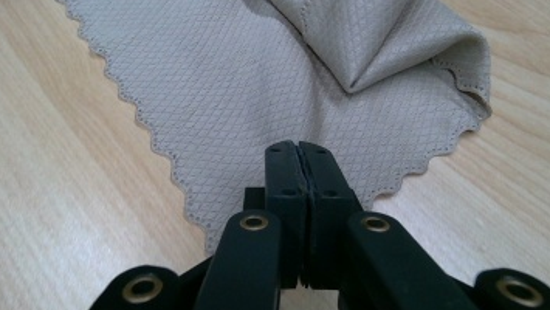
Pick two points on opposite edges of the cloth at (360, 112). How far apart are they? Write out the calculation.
True span ~ 13.4 cm
Edges: (137, 112), (488, 112)
Span in pixels = 488 - 137 = 351 px
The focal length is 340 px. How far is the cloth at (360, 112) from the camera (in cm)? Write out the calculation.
Distance = focal length * true span / span in pixels = 340 * 13.4 / 351 = 13.0 cm
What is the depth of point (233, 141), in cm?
10.5
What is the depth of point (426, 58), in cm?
12.5
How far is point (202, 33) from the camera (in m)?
0.145
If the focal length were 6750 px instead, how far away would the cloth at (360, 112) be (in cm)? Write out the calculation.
Distance = focal length * true span / span in pixels = 6750 * 13.4 / 351 = 257.7 cm
